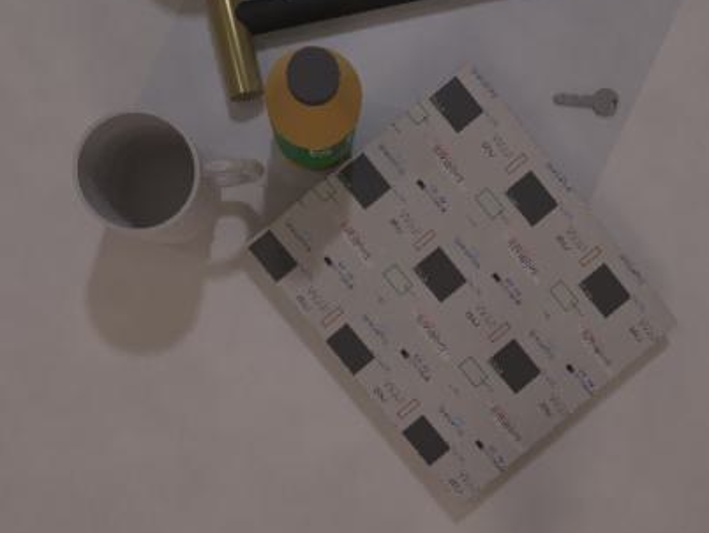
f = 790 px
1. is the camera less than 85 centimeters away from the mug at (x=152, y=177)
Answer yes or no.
Yes
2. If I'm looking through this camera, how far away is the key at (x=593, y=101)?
Approximately 61.3 centimeters
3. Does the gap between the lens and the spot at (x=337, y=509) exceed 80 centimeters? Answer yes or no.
No
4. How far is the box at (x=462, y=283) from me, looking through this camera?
Approximately 58.2 centimeters
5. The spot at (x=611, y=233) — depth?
Approximately 61.5 centimeters
